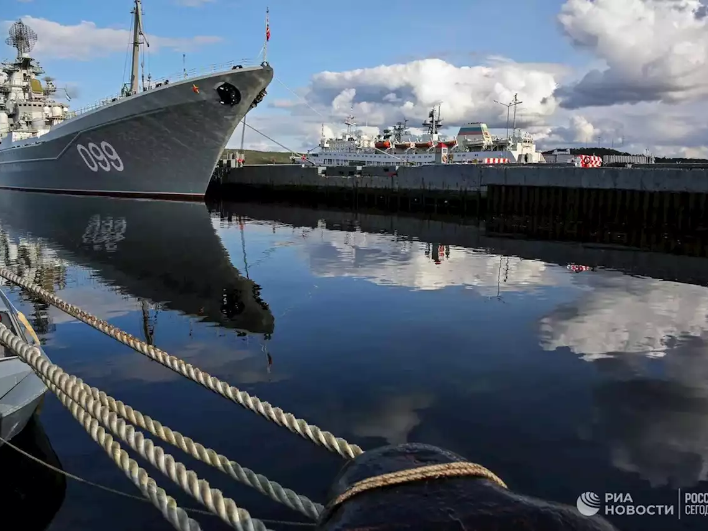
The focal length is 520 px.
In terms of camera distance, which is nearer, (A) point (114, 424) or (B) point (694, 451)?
(A) point (114, 424)

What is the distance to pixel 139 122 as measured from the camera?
42046 mm

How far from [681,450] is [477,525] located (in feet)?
23.2

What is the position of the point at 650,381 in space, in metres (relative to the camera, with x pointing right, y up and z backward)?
(5.35, -2.10, -9.52)

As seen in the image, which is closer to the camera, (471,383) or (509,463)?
(509,463)

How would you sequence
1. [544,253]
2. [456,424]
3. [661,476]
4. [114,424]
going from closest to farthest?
[114,424] → [661,476] → [456,424] → [544,253]

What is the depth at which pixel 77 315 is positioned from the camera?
21.1 feet

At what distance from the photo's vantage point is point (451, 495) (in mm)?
1890

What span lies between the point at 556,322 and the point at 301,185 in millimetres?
49545

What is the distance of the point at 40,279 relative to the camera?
1777 cm

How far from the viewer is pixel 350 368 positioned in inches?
391

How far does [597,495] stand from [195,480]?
516cm

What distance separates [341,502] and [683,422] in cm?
802

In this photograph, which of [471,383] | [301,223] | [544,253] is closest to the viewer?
[471,383]

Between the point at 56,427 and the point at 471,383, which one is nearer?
the point at 56,427

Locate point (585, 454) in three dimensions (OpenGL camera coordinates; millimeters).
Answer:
(3120, -2544, -7084)

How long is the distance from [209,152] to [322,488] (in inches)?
1663

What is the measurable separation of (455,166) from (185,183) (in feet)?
79.4

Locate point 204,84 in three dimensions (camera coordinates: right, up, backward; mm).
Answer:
(-11553, 13949, -39850)

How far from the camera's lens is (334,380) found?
30.6 feet

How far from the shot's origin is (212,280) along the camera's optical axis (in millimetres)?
18349

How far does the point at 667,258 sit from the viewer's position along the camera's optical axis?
2259 centimetres

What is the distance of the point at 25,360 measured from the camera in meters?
4.20
